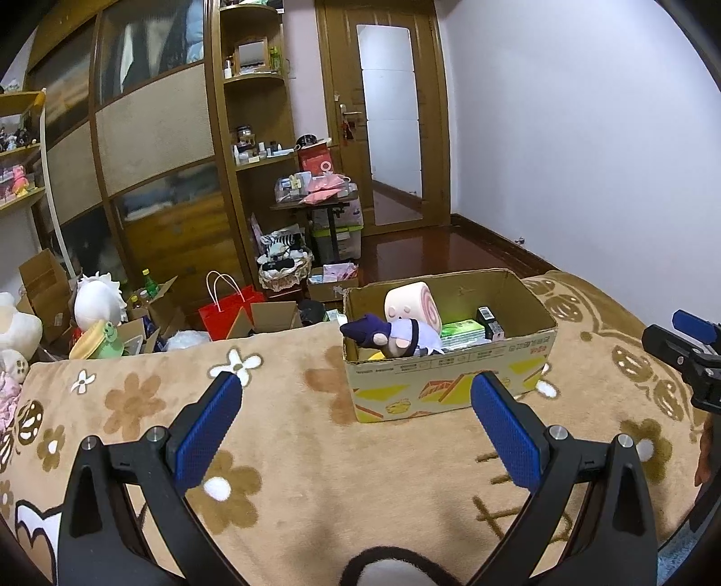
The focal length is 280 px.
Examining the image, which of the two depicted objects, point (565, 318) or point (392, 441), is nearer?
point (392, 441)

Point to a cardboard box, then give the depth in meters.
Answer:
(451, 388), 0.278 meters

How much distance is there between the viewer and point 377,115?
5.472 feet

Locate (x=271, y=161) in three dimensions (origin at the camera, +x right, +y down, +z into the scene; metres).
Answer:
(-0.392, -0.610, 1.128)

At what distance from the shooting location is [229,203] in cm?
112.4

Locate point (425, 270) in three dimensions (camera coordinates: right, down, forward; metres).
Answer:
(0.404, -0.144, 1.608)

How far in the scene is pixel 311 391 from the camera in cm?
35.5

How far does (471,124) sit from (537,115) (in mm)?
630

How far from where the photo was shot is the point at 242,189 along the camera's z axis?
1155mm

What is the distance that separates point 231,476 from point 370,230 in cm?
197.7

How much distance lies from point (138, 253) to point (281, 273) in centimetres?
84.8

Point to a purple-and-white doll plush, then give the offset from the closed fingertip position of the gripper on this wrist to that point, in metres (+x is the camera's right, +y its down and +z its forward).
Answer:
(397, 336), offset (0.038, 0.004, 0.126)

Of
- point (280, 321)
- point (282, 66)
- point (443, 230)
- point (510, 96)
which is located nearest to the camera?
point (280, 321)

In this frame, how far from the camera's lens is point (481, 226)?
1842 millimetres

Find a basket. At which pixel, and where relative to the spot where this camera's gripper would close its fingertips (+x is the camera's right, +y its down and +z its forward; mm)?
(285,275), offset (-322, -122, 1093)

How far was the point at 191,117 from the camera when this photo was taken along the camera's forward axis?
0.877 m

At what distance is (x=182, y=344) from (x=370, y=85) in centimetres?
191.3

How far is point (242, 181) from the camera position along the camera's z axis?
1.171 metres

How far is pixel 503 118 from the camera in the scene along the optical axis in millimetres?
1273

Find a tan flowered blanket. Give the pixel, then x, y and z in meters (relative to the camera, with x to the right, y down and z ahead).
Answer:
(280, 451), at (-0.090, 0.184, 0.281)

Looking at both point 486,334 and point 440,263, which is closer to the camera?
point 486,334

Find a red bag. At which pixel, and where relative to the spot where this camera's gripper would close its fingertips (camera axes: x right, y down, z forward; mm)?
(230, 309), offset (-408, 13, 706)
